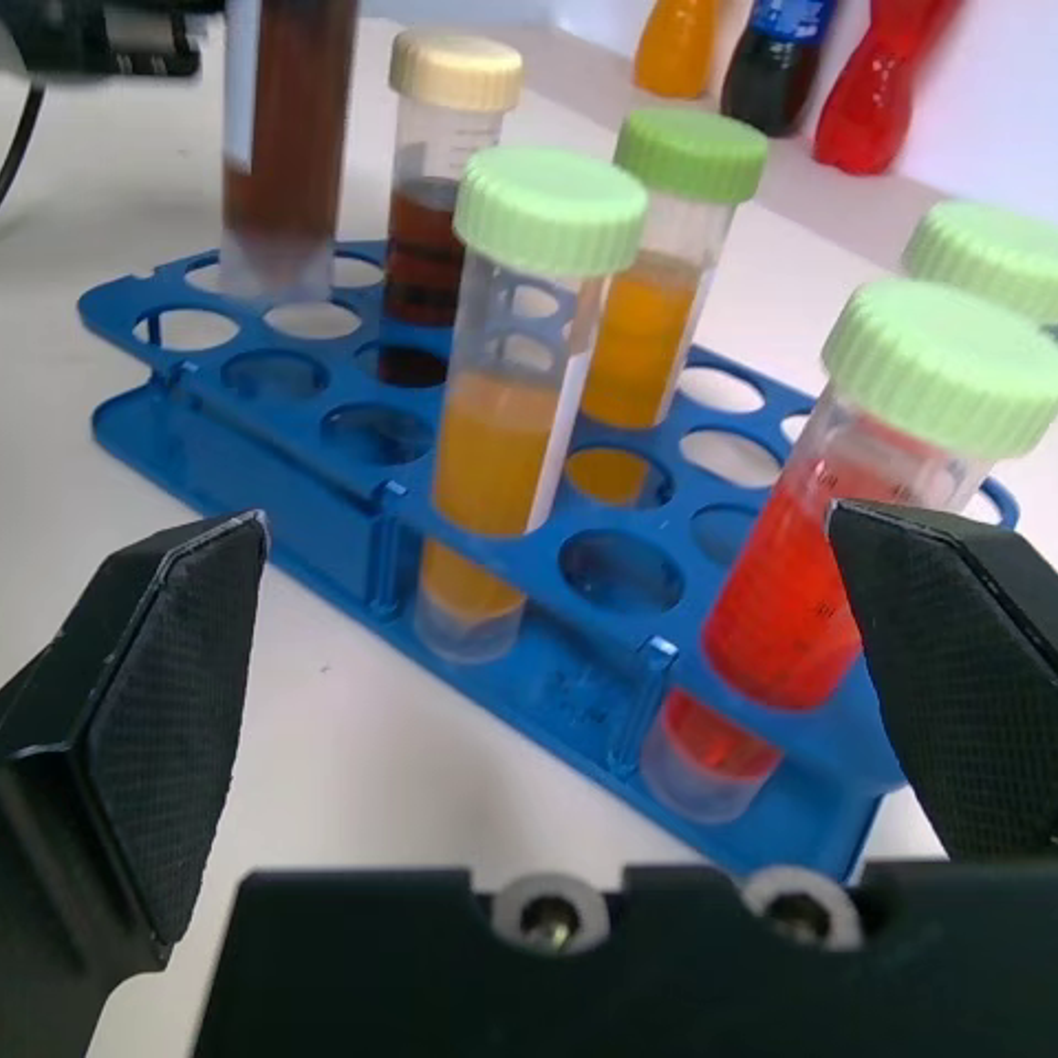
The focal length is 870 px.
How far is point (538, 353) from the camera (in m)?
0.17
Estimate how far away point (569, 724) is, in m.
0.21
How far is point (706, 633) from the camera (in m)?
0.18
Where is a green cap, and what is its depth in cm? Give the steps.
Position in the image: (953, 369)
Edges: (841, 319), (1055, 414)
Apparent span = √((1055 - 841)² + (414 - 319)²) = 234 px
True span ≈ 3.2 cm
Depth = focal length × true span / apparent span = 870 × 3.2 / 234 = 11.9 cm
